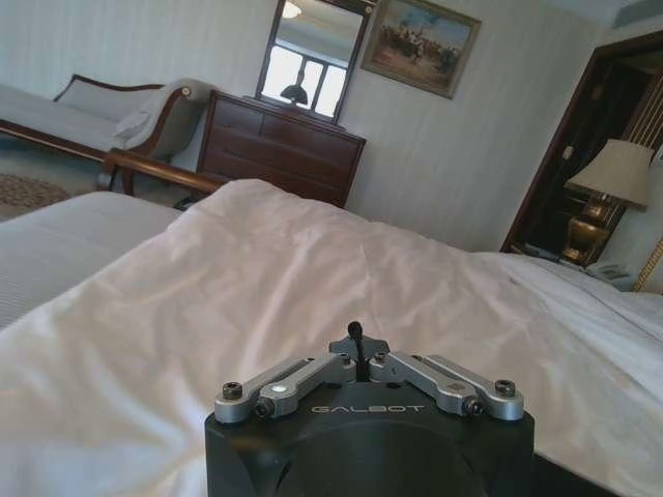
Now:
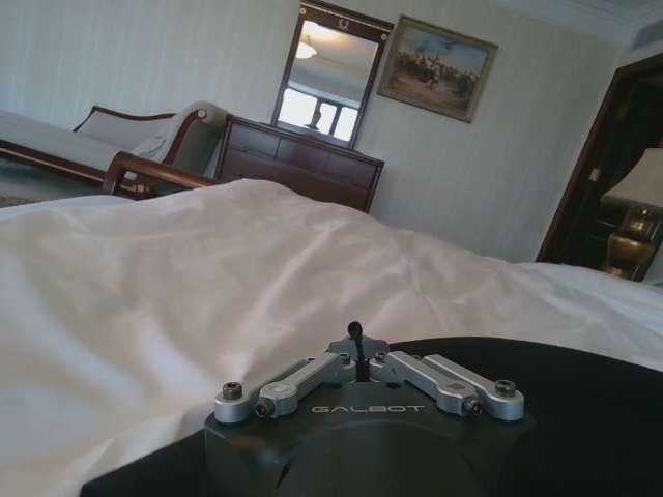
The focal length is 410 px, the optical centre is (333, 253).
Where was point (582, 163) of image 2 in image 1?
[557, 140]
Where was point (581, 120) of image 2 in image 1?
[558, 98]
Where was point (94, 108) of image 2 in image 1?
[75, 76]
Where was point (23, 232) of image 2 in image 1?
[83, 309]
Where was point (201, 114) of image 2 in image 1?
[185, 92]
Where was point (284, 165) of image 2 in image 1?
[268, 141]
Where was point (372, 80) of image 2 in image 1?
[356, 53]
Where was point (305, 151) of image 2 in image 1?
[288, 128]
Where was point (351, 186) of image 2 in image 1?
[334, 163]
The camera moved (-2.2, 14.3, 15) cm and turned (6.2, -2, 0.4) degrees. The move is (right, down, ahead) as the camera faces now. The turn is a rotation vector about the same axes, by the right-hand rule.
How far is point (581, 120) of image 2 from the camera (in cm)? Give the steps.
Same point in image 1: (558, 98)
Lens distortion: small
With the camera's turn undone = (558, 98) rotated by (-6.2, 2, -0.4) degrees = (568, 143)
Disparity in y = 143 - 120 = 23 px
Pixels from centre = 143 - 253 = -110 px
Depth = (focal length · move down - pixels from centre · move ahead) / disparity = (410 · 14.3 - (-110) · 15) / 23 = (5863 - (-1650)) / 23 = 7513 / 23 = 326.7 cm
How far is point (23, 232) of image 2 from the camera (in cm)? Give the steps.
Same point in image 1: (83, 309)
Lens distortion: small
With the camera's turn undone = (83, 309) rotated by (-6.2, 2, -0.4) degrees = (98, 355)
Disparity in y = 355 - 232 = 123 px
Pixels from centre = 355 - 253 = 102 px
Depth = (focal length · move down - pixels from centre · move ahead) / disparity = (410 · 14.3 - 102 · 15) / 123 = (5863 - 1530) / 123 = 4333 / 123 = 35.2 cm
